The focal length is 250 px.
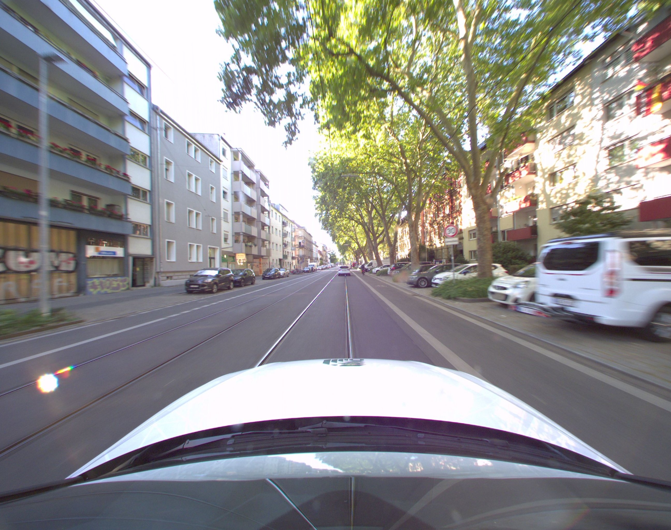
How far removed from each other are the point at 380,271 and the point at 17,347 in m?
30.3

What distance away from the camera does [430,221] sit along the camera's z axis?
4872cm

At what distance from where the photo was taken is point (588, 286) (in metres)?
4.95

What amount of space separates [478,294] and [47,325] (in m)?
14.4

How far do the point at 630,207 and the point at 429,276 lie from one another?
1242 cm

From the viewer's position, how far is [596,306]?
4869 mm

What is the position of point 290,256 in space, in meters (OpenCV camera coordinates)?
(-13.87, -1.88, 70.52)

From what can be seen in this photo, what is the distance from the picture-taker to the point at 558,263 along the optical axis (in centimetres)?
620

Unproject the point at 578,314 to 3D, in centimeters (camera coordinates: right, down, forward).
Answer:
(483, 102, 508)

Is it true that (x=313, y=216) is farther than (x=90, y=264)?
Yes

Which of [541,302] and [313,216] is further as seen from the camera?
[313,216]

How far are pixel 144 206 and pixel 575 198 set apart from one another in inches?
1263

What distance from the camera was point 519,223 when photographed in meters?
24.7

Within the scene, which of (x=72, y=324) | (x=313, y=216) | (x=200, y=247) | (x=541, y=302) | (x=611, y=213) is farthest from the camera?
(x=313, y=216)

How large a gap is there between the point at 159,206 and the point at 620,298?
84.7ft

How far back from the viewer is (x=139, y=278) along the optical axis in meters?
19.3

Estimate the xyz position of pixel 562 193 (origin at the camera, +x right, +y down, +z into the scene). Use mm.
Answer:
(17177, -5361, 19368)

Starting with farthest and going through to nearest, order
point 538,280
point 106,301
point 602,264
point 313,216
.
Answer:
point 313,216, point 106,301, point 538,280, point 602,264

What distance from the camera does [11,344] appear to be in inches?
228

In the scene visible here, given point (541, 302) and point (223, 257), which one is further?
point (223, 257)

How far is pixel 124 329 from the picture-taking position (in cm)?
673

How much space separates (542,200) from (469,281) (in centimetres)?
1660

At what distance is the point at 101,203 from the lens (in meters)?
16.6
